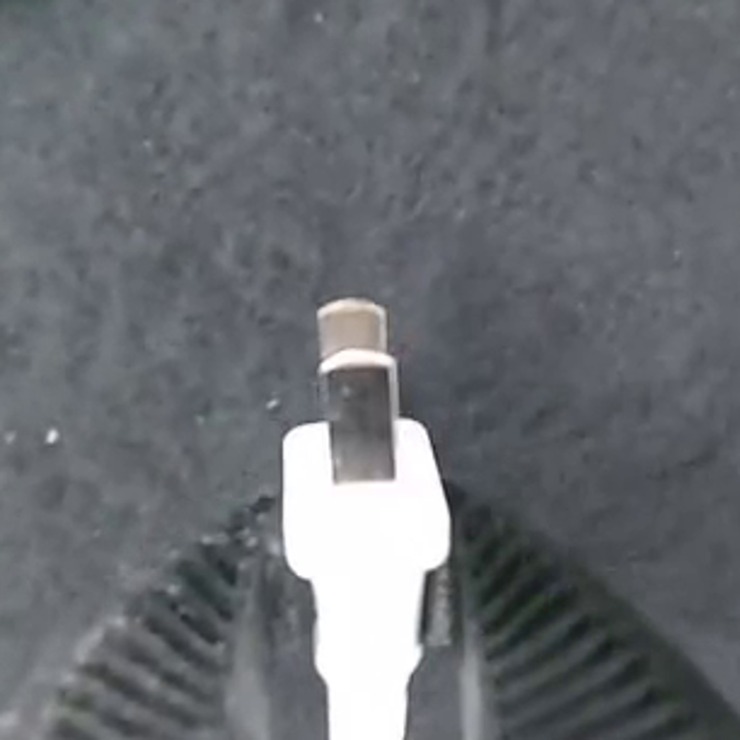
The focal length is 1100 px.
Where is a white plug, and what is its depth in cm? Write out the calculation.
Pixel: (368, 492)
Opposite edges: (292, 570), (450, 537)
Span in the image = sqrt((450 - 292)**2 + (570 - 537)**2) = 161 px
Actual span ~ 1.7 cm
Depth = focal length * actual span / span in the image = 1100 * 1.7 / 161 = 11.6 cm
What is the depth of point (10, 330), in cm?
12.4
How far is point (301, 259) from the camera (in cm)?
12.2
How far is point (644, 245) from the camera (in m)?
0.123
